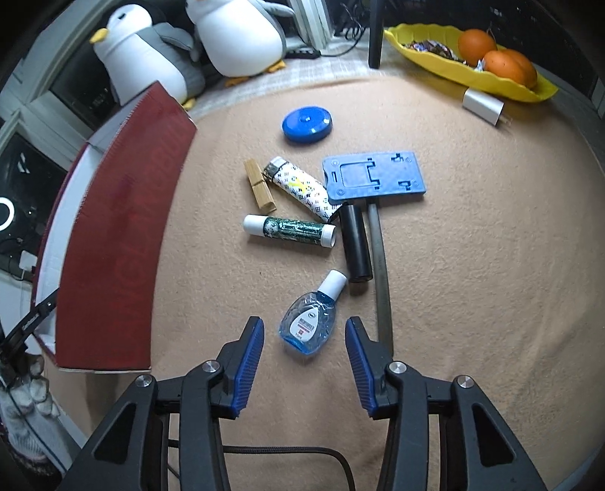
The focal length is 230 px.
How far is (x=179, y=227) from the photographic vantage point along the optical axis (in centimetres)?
21.2

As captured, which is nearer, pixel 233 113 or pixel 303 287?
pixel 303 287

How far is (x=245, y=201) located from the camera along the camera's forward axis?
0.199m

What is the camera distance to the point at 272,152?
0.211 m

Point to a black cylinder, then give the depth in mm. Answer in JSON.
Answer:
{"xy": [355, 246], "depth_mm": 148}

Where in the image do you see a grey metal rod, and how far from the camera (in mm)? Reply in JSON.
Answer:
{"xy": [381, 272], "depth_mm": 150}

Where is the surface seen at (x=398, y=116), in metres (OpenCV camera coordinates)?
(0.097, -0.150, 0.191)

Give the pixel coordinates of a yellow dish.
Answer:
(469, 71)

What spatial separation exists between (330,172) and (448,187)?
0.099m

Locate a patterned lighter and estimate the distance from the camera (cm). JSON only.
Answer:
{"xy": [299, 187], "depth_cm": 17.7}

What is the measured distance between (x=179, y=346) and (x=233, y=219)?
122mm

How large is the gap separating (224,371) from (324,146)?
0.198 m

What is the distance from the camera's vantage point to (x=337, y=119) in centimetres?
20.6

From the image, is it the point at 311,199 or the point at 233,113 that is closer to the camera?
the point at 311,199

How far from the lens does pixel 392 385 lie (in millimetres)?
71

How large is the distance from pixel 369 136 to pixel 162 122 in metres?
0.229

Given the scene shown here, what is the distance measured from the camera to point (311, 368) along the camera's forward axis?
14.5 cm

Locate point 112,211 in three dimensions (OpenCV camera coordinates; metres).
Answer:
(-0.164, -0.044, 0.147)

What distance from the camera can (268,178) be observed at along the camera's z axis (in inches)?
7.57

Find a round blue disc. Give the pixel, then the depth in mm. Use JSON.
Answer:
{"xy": [307, 123], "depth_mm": 196}

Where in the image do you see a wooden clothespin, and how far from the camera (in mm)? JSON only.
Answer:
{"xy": [259, 189], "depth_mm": 185}

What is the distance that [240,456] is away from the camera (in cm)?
13.2

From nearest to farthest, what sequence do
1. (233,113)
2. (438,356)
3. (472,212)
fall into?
(438,356), (472,212), (233,113)
